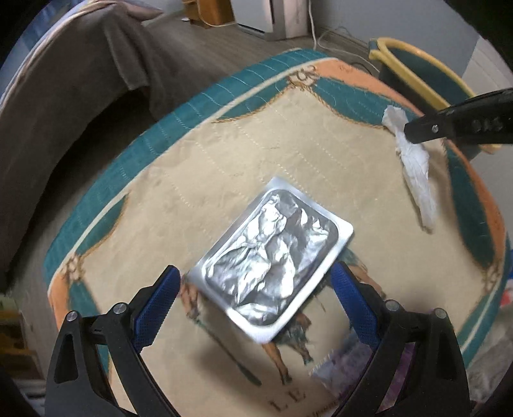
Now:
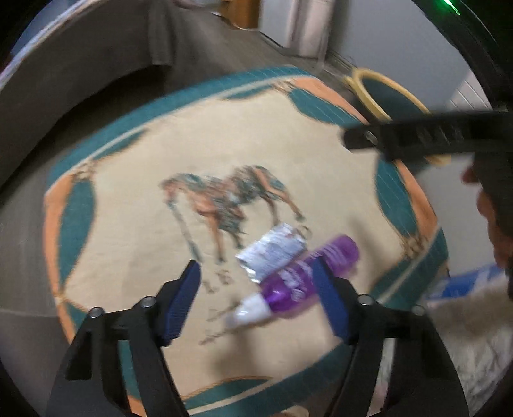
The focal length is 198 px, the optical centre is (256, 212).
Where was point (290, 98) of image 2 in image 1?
[316, 94]
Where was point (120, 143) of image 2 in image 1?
[100, 226]
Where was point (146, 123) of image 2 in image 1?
[123, 188]
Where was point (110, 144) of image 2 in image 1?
[88, 228]
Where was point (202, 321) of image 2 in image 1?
out of view
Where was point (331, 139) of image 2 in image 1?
[394, 151]
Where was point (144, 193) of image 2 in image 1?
hidden
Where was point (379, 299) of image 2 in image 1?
[458, 351]
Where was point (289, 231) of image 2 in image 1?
hidden
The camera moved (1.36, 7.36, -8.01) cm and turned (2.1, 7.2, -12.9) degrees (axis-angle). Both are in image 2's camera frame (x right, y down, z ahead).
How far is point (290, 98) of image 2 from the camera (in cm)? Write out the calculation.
Same point in image 1: (316, 94)
Lens distortion: too large to triangulate
Depth ≈ 25.7 cm
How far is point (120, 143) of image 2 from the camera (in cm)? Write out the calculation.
Same point in image 1: (100, 226)
Lens distortion: too large to triangulate
Depth ≈ 20.6 cm
